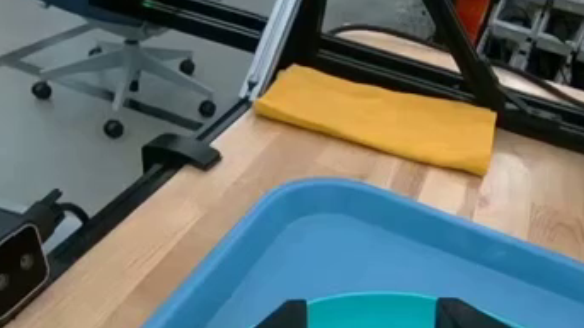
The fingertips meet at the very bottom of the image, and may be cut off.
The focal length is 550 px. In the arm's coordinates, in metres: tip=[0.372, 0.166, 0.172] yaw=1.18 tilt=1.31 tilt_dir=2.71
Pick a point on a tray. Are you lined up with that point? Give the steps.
Tray: at (334, 238)
Going straight down, the gripper lands: below the picture
Gap right in the picture ≈ 0.024 m
Gap up in the picture ≈ 0.243 m
Picture right, in the arm's axes = (cos(yaw), sin(yaw)) = (cos(1.18), sin(1.18)) = (0.381, 0.925)
Picture up, in the arm's axes = (-sin(yaw), cos(yaw)) = (-0.925, 0.381)
Move = gap right × picture right + gap up × picture up = 0.024 × (0.381, 0.925) + 0.243 × (-0.925, 0.381) = (-0.216, 0.115) m
Goal = tip + move = (0.372, 0.166) + (-0.216, 0.115) = (0.156, 0.281) m
Length of the move = √((-0.216)² + 0.115²) = 0.245 m
Lined up (within 0.02 m)? 0.245 ≥ 0.02, so no
